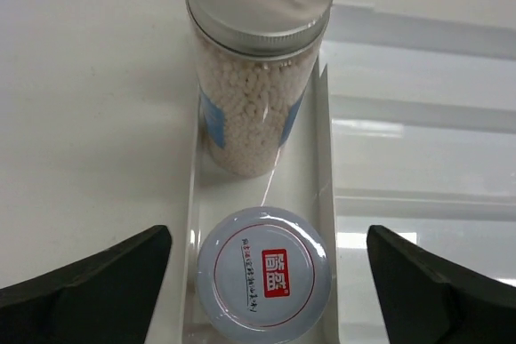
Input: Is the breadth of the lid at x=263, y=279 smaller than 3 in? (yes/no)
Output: Yes.
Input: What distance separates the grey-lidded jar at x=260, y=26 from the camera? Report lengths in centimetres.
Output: 12.6 cm.
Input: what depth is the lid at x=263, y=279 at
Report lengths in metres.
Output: 0.152 m.
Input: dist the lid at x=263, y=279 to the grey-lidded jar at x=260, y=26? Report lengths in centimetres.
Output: 10.2 cm.
